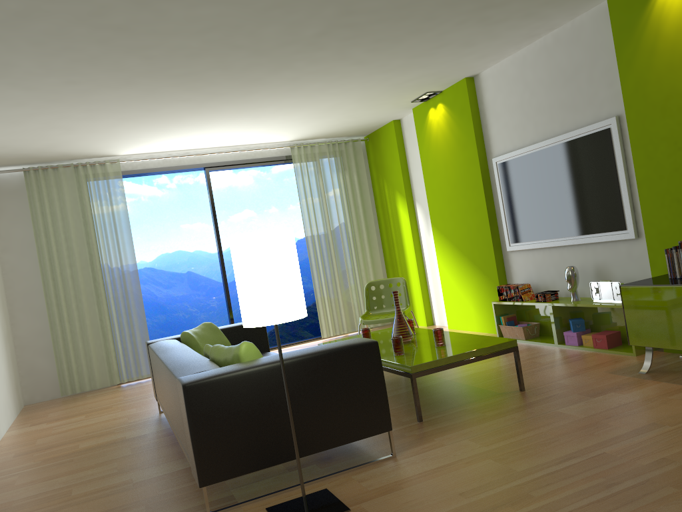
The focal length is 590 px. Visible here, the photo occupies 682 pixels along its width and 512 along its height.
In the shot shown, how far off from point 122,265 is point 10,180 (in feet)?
4.99

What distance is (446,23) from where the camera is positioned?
4.35 meters

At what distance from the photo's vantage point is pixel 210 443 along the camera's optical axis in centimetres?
271

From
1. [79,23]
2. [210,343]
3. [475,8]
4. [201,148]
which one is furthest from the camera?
[201,148]

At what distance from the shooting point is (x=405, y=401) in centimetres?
412

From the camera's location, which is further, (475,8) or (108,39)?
(475,8)

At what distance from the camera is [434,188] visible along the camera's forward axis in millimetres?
6797

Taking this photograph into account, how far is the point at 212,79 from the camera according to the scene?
472cm

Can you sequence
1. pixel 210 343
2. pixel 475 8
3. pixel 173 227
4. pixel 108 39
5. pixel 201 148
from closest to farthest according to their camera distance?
pixel 108 39 → pixel 475 8 → pixel 210 343 → pixel 201 148 → pixel 173 227

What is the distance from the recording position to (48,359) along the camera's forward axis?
21.8 feet

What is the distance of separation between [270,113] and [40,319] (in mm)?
3466

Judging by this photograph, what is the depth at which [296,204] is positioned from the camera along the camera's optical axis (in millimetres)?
13814

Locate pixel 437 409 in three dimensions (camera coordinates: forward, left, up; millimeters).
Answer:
(3821, -627, -989)

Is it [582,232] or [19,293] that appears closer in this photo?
[582,232]

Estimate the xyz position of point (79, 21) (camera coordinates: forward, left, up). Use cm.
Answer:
(335, 148, 133)

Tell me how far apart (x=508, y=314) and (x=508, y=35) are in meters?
2.61

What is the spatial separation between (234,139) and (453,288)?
10.2 ft

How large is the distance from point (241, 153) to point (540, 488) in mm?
6009

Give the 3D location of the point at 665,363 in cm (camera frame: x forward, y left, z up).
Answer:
(401, -221, -73)

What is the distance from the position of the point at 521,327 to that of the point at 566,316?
0.54 meters

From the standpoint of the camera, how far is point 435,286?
23.9 feet

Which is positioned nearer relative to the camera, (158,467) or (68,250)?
(158,467)

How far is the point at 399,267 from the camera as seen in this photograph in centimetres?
789
